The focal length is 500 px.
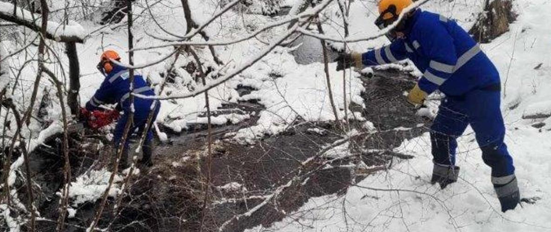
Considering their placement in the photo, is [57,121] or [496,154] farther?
[57,121]

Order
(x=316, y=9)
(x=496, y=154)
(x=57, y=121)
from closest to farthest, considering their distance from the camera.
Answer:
(x=316, y=9)
(x=496, y=154)
(x=57, y=121)

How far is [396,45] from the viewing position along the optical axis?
408 cm

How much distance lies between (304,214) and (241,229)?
2.16 feet

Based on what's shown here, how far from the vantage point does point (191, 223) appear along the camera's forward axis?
14.7 feet

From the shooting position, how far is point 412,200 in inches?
158

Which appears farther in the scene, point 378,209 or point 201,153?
point 201,153

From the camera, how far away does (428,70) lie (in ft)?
12.0

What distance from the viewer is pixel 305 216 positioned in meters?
4.06

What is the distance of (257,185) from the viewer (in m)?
5.13

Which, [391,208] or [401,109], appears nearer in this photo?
[391,208]

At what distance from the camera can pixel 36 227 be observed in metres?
4.49

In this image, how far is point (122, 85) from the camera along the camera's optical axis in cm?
567

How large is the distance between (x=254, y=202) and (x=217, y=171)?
116cm

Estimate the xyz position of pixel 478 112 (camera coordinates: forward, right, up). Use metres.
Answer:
(3.72, 1.44, 0.03)

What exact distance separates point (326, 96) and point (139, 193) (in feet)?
11.3

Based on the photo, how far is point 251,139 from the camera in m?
6.90

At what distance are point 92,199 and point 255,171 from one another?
177cm

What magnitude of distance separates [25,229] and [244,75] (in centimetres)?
599

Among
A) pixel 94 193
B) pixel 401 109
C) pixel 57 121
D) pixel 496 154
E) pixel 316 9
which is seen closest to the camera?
pixel 316 9

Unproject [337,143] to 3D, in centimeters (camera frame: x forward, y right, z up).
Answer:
(402, 49, -22)

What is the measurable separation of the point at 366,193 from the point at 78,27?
2.61 m

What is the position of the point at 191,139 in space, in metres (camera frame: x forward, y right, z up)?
(7.02, -1.19, -0.33)
